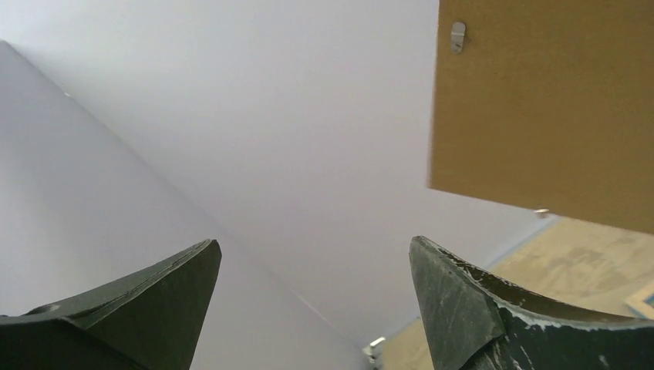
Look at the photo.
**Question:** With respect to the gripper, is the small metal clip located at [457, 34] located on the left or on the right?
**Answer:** right

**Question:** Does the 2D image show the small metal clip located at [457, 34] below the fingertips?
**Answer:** no

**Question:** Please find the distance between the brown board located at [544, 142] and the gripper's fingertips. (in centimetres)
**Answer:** 21.0 cm

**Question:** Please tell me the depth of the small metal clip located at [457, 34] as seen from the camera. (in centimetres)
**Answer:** 20.2 cm

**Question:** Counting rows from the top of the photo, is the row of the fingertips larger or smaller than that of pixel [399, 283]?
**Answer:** smaller

